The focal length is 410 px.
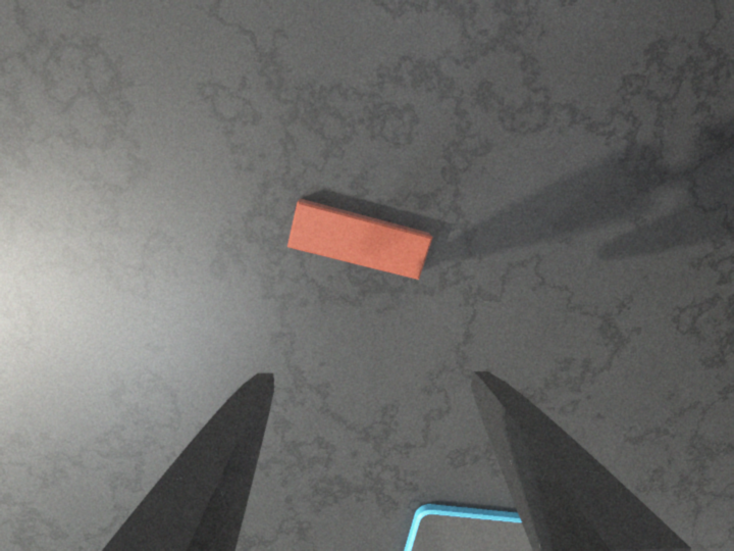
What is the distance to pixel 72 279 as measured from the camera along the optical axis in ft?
0.781

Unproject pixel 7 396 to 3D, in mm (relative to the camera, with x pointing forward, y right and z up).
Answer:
(259, -228, -77)

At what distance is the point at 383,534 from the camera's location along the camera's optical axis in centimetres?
31.5

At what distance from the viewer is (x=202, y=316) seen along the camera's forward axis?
0.821 feet

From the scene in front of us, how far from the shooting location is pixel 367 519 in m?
0.310

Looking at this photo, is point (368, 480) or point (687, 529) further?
point (687, 529)

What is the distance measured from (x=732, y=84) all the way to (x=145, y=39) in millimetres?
313

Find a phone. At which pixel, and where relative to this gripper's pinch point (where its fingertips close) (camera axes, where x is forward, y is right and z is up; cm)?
(466, 530), offset (13.1, 7.2, -14.6)

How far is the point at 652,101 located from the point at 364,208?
0.559ft

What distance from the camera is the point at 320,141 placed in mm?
222

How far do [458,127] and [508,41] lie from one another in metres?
0.048

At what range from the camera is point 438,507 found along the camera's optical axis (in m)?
0.305

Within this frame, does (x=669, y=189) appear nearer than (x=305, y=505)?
Yes

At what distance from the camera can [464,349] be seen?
269mm

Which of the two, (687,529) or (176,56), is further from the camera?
(687,529)

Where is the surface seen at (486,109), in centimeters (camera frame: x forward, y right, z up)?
(22.3, 6.5, 9.0)

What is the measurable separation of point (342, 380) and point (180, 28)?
0.710 feet

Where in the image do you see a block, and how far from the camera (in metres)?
(359, 239), 0.227 metres

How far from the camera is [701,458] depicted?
311mm
